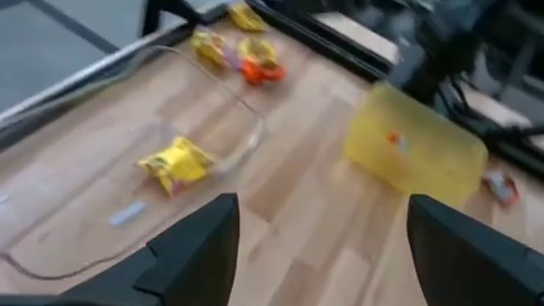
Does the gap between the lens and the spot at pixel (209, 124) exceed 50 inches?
No

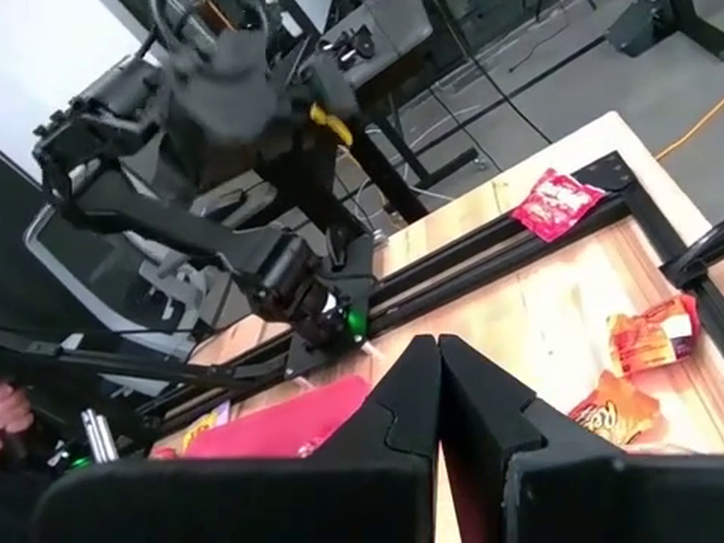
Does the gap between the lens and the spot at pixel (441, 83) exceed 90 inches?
Yes

